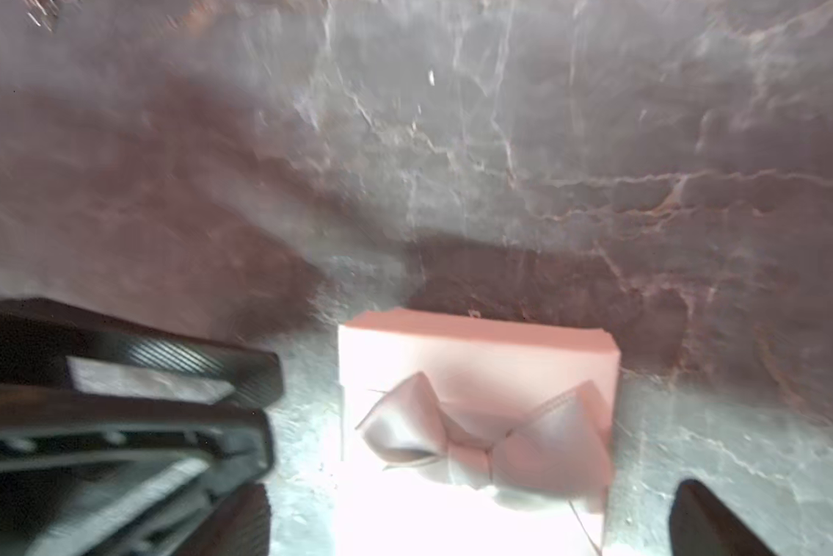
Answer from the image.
fingers to the lid @ column 475, row 551 forward along the gripper's pointing direction: 1.7 cm
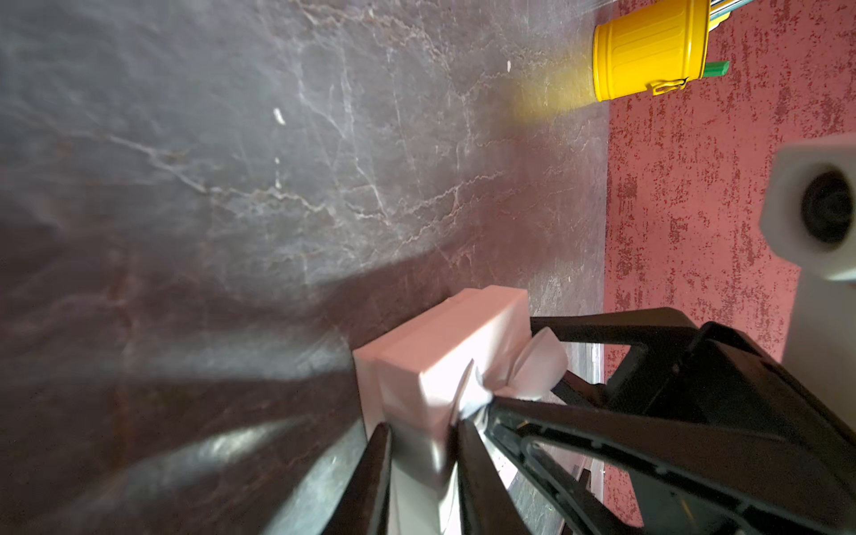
fingers to the box @ column 445, row 342 forward along the gripper's pointing direction: 1.4 cm
